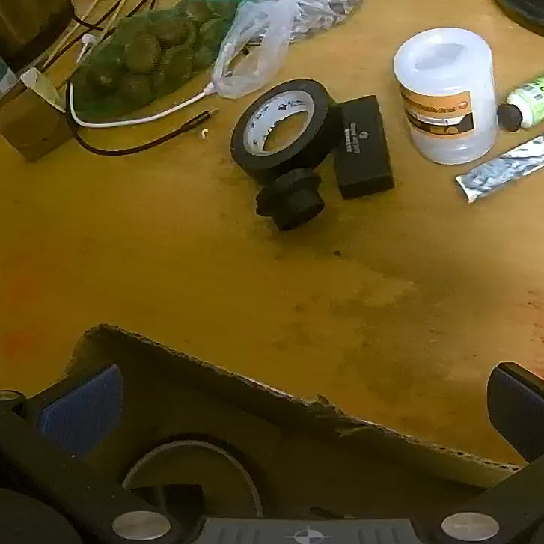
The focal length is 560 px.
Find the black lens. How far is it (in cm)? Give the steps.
Location: (291, 200)
Edge pixels: (260, 215), (320, 186)
Size in the image = √((320 − 260)² + (215 − 186)²) = 67 px
True size ≈ 3.8 cm
Depth = focal length × true size / size in the image = 560 × 3.8 / 67 = 31.8 cm
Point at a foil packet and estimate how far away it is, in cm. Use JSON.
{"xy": [542, 151], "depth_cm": 30.1}
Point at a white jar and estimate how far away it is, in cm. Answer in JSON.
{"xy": [444, 95], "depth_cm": 28.1}
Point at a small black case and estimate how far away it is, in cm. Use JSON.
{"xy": [362, 159], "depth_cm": 32.9}
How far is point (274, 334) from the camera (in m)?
0.30
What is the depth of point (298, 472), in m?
0.25
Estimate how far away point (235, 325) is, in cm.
31.1
